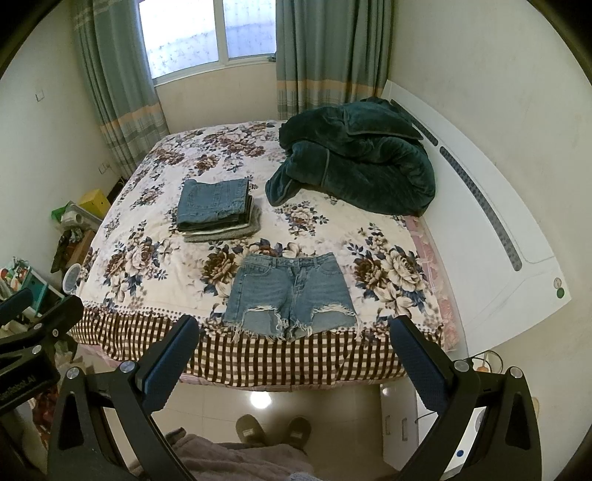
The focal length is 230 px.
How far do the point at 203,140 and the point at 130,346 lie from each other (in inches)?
56.75

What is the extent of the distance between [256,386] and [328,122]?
110.2cm

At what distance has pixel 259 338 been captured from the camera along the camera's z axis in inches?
26.92

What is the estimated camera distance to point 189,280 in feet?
2.64

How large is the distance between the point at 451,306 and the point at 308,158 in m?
0.88

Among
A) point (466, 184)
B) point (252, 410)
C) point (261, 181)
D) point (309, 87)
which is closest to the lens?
point (466, 184)

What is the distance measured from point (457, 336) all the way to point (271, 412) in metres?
0.90

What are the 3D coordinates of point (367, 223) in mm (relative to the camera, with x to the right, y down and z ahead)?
(327, -117, 983)

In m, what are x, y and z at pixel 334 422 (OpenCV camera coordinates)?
(0.196, 0.838, 0.857)

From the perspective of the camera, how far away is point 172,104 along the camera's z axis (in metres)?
1.55

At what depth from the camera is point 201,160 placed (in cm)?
129.4

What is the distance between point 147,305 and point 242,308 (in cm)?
39.4

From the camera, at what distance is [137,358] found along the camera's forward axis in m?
0.61

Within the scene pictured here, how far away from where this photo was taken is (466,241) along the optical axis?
2.386 ft

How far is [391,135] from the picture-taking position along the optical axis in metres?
0.91

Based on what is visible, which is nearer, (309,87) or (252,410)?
(252,410)

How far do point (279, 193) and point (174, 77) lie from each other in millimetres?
1687

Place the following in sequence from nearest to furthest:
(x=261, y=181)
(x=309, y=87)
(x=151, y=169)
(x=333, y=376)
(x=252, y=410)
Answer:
(x=333, y=376) < (x=252, y=410) < (x=261, y=181) < (x=151, y=169) < (x=309, y=87)

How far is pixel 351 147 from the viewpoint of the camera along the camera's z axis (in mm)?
956

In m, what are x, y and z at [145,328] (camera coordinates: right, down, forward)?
(-0.544, 0.288, 0.671)

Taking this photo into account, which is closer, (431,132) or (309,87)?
(431,132)

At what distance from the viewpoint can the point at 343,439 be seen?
797 millimetres

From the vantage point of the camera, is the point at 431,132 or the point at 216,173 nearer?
the point at 431,132
